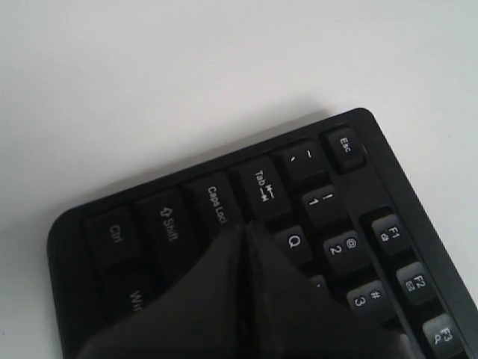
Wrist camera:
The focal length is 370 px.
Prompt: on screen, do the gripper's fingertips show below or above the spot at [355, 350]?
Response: The gripper's fingertips appear above the spot at [355, 350] in the photo.

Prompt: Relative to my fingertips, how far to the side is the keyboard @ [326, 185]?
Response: Roughly 3.3 centimeters to the right for the keyboard @ [326, 185].

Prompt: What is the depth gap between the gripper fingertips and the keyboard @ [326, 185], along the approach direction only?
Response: Roughly 3.0 centimeters ahead of the tips.

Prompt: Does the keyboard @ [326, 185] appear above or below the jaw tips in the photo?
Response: The keyboard @ [326, 185] appears above the jaw tips in the photo.

